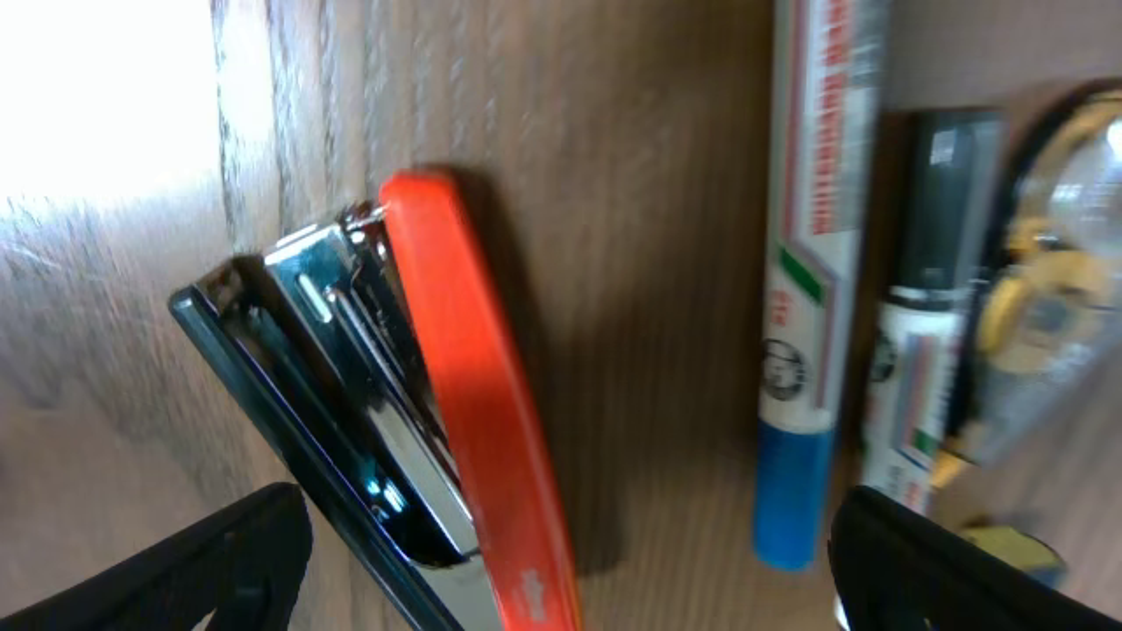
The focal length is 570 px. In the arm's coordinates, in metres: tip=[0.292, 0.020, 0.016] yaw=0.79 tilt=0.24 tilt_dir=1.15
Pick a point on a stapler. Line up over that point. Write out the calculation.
Stapler: pixel (344, 325)
Spot straight below the gripper: (548, 483)
Gap right in the picture ≈ -0.032 m
Gap up in the picture ≈ 0.031 m
Picture right, in the arm's axes = (cos(yaw), sin(yaw)) = (cos(0.79), sin(0.79)) = (0.704, 0.710)
Picture up, in the arm's axes = (-sin(yaw), cos(yaw)) = (-0.710, 0.704)
Move = gap right · picture right + gap up · picture up = -0.032 · (0.704, 0.710) + 0.031 · (-0.710, 0.704) = (-0.045, -0.001) m
New position = tip + move = (0.292, 0.020) + (-0.045, -0.001) = (0.247, 0.019) m
Distance to move = √((-0.045)² + (-0.001)²) = 0.045 m
Already lined up (within 0.02 m)? 0.045 ≥ 0.02, so no
